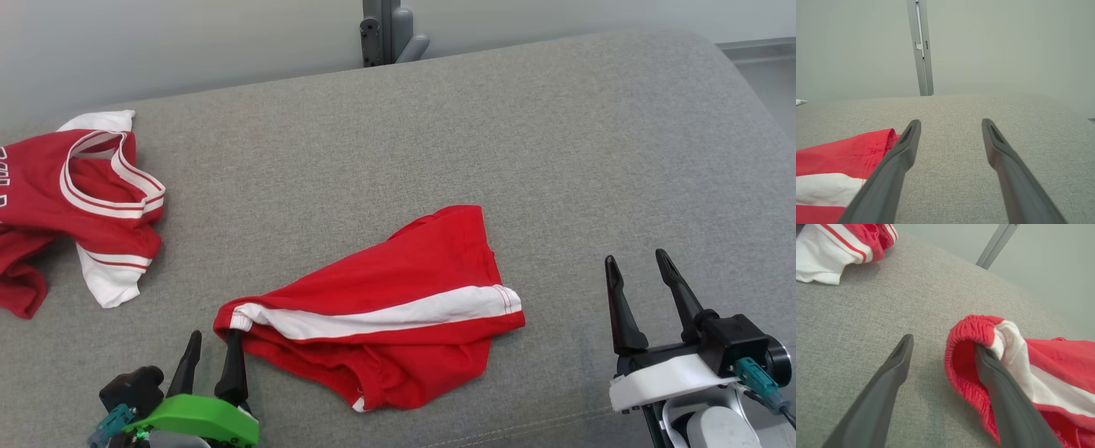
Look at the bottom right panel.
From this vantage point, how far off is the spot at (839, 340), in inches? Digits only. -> 4.4
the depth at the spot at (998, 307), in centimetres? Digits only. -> 25.1
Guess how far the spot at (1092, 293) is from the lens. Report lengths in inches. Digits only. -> 33.3
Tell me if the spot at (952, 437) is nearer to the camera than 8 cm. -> no
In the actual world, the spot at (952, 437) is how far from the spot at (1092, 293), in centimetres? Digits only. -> 114.5
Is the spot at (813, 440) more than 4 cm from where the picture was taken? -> yes
